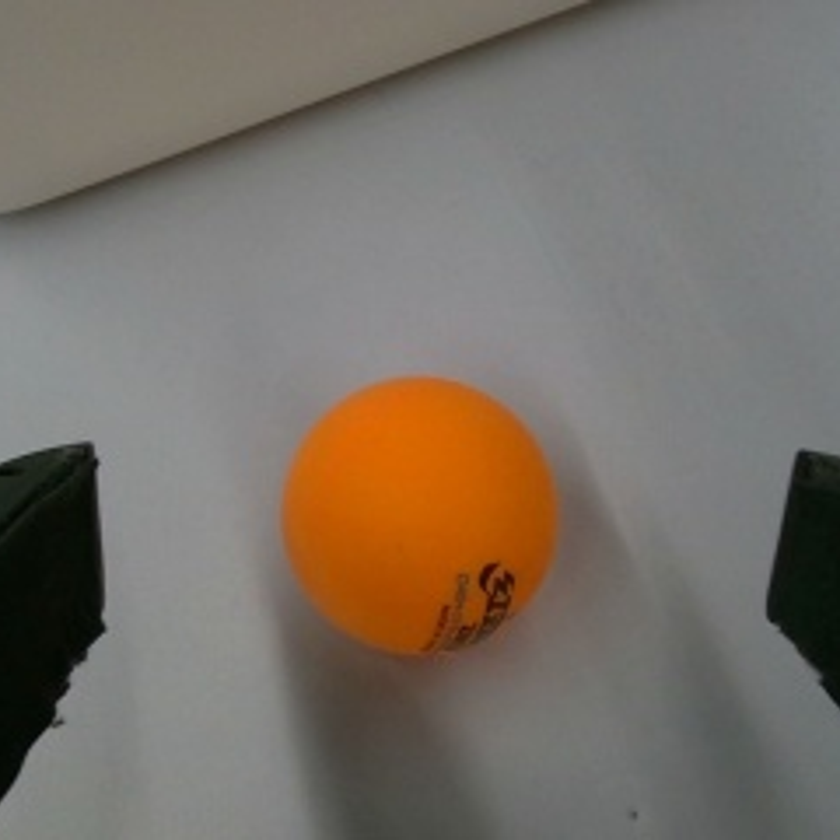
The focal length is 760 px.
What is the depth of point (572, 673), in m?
0.121
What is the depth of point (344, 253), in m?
0.160
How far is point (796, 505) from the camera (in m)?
0.082
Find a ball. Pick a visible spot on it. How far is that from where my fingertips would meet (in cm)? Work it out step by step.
Where the fingertips would meet: pixel (419, 464), depth ≈ 11.2 cm
Ball: pixel (421, 512), depth ≈ 9.8 cm
Forward = object depth - fingertip depth = 9.8 - 11.2 = -1.4 cm
Right of the fingertips ≈ -0.1 cm
Down from the fingertips ≈ 0.5 cm
Straight-line distance = √(forward² + right² + down²) = √((-1.4)² + (-0.1)² + 0.5²) = 1.5 cm
